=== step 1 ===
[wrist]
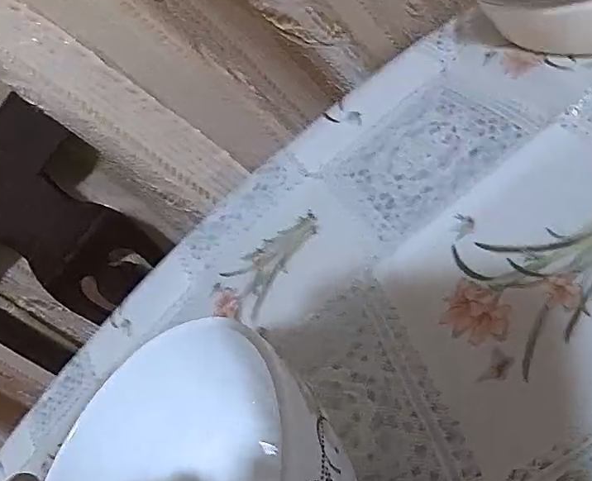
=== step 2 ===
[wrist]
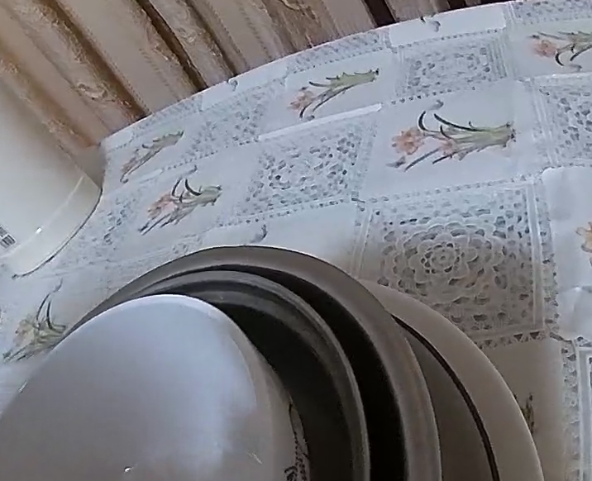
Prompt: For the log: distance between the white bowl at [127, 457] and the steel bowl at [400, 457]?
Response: 3.8in

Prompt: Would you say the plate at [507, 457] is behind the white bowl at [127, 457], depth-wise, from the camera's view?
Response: no

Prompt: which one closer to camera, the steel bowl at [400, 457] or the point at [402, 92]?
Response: the steel bowl at [400, 457]

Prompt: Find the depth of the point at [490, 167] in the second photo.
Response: 10.2in

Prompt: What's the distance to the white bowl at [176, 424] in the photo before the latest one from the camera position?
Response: 6.0in

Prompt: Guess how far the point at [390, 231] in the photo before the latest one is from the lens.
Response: 8.6in

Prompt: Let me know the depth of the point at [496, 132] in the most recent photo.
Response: 11.0in

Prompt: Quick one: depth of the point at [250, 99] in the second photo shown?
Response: 19.0in

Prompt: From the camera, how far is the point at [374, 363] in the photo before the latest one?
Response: 7.0in

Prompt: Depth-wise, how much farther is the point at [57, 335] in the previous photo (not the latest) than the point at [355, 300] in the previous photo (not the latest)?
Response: 20.2in

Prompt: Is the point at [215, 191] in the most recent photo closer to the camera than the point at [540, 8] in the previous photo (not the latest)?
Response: no

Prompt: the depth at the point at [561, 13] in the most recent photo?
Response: 14.3in

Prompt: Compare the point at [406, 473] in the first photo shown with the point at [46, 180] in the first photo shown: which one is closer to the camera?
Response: the point at [406, 473] in the first photo shown

